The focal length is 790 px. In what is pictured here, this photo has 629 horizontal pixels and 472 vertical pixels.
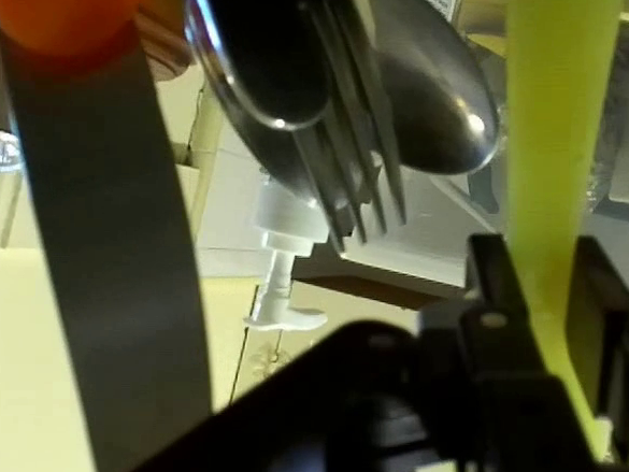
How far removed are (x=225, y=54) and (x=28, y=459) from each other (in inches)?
25.68

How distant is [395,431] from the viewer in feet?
0.396

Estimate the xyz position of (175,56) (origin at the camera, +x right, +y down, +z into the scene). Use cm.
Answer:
(-8.1, -10.6, 46.8)

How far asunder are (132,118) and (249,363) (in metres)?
0.939

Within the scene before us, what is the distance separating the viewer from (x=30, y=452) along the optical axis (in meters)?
0.714

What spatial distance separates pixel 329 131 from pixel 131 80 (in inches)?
1.96

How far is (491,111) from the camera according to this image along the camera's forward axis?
187 millimetres

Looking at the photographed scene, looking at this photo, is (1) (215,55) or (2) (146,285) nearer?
(2) (146,285)

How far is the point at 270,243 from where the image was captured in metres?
0.304

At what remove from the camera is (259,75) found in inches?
5.99

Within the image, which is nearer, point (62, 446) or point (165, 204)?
point (165, 204)

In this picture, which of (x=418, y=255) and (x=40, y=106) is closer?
(x=40, y=106)

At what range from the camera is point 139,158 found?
128 mm

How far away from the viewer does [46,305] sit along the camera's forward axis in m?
0.682

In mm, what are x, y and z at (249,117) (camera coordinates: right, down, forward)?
(-13, -23, 157)

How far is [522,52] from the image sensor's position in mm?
133

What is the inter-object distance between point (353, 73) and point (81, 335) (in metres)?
0.080

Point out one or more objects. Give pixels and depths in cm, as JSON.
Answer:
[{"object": "green utensil", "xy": [565, 52], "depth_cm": 13.0}, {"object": "nearby fork", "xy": [349, 122], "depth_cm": 17.0}]
